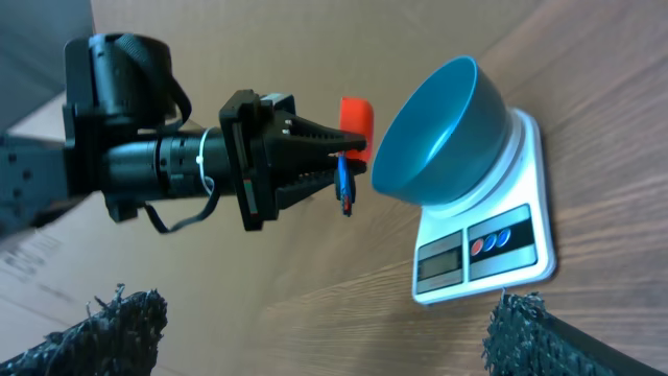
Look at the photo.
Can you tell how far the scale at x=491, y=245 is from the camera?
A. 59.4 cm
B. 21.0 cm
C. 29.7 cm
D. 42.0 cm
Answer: C
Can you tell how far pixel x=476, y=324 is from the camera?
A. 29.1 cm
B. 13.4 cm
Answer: A
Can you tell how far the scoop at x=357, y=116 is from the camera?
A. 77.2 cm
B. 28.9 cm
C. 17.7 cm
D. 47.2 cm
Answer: B
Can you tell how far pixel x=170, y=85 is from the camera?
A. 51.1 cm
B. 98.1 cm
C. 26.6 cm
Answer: C
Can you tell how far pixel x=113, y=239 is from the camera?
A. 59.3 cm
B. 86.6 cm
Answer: B
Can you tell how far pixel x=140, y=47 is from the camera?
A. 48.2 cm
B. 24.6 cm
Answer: B
